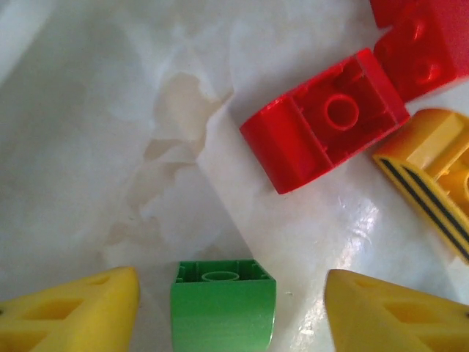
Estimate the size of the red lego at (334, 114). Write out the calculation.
Actual size: about 6.0 cm
Edges: (259, 161), (390, 81)
Apparent size = sqrt((390 - 259)^2 + (161 - 81)^2) = 153 px
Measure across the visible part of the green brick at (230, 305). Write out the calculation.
Actual size: about 3.1 cm
Edges: (171, 305), (275, 305)
Apparent size = 275 - 171 = 104 px
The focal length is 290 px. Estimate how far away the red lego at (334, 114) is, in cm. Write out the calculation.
Depth = focal length * actual size / apparent size = 290 * 6.0 / 153 = 11.4 cm
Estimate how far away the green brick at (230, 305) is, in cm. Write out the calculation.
Depth = focal length * actual size / apparent size = 290 * 3.1 / 104 = 8.6 cm
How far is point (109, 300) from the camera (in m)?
0.07
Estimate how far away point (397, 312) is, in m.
0.07
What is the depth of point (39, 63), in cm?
11.4
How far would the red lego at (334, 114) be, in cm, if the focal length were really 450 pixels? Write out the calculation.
Depth = focal length * actual size / apparent size = 450 * 6.0 / 153 = 17.6 cm
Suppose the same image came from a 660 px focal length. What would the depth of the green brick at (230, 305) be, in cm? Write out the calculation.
Depth = focal length * actual size / apparent size = 660 * 3.1 / 104 = 19.7 cm
